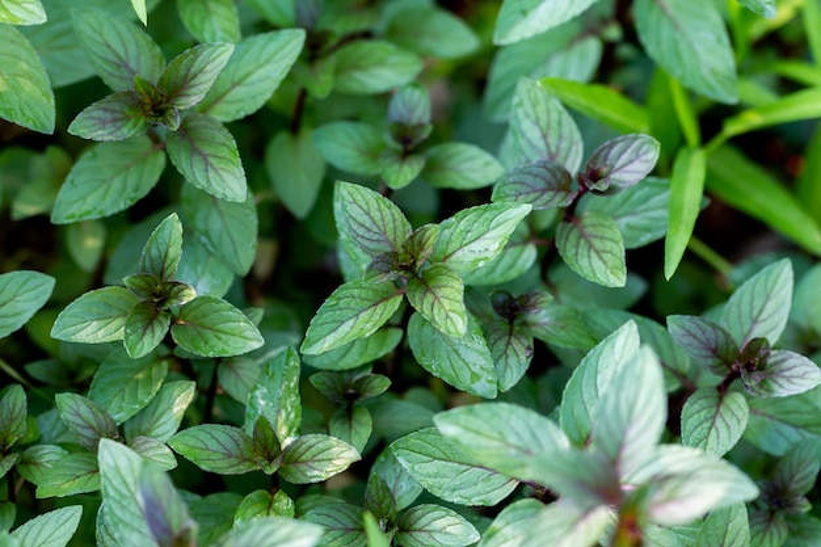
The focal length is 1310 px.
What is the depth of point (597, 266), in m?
0.48
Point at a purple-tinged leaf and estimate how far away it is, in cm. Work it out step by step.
Location: (542, 129)
Edge pixels: (517, 85), (571, 172)
Span in pixels = sqrt((571 - 517)^2 + (172 - 85)^2) = 102 px
Actual span ≈ 3.9 cm
Depth = focal length * actual span / span in pixels = 1310 * 3.9 / 102 = 50.1 cm
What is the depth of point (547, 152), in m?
0.50
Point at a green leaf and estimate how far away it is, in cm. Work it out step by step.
Location: (501, 436)
Edge pixels: (433, 420), (568, 447)
Span in pixels = sqrt((568 - 433)^2 + (447 - 420)^2) = 138 px
Actual span ≈ 4.3 cm
Depth = focal length * actual span / span in pixels = 1310 * 4.3 / 138 = 40.8 cm
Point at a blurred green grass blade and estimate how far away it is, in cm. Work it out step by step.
Location: (683, 205)
Edge pixels: (669, 278), (694, 148)
Span in pixels = sqrt((694 - 669)^2 + (278 - 148)^2) = 132 px
Actual span ≈ 5.4 cm
Depth = focal length * actual span / span in pixels = 1310 * 5.4 / 132 = 53.6 cm
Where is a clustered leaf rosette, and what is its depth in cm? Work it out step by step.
Location: (159, 308)
Edge pixels: (70, 303), (256, 327)
Span in pixels = sqrt((256 - 70)^2 + (327 - 303)^2) = 188 px
Actual span ≈ 6.7 cm
Depth = focal length * actual span / span in pixels = 1310 * 6.7 / 188 = 46.7 cm
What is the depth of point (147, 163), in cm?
50.9
